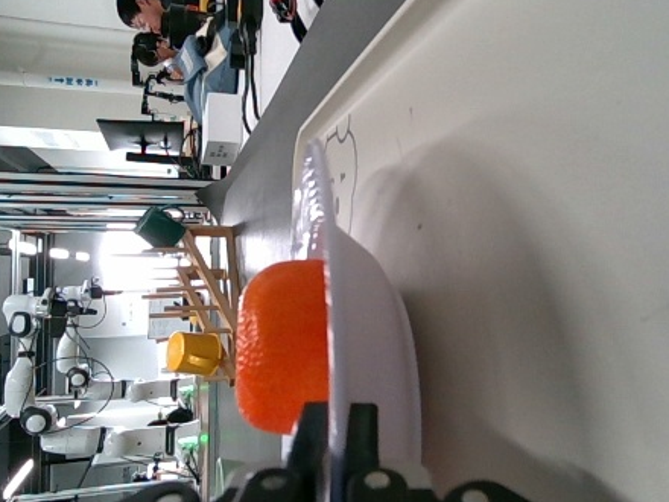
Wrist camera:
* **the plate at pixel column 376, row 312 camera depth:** 19.2 cm
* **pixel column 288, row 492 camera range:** 11.6 cm
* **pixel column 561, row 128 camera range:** 14.2 cm
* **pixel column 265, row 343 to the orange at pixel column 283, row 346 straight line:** 0.7 cm
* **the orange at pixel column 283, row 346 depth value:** 20.3 cm
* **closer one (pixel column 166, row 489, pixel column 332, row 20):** Pixel column 166, row 489
